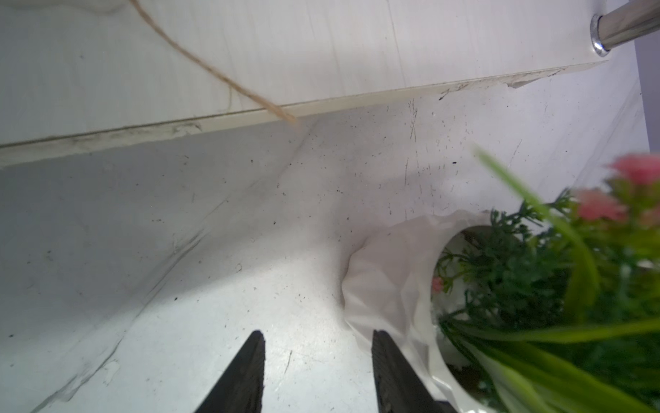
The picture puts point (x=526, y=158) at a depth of 27.1 centimetres.
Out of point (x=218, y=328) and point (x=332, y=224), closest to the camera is point (x=218, y=328).
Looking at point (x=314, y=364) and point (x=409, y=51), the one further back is point (x=314, y=364).
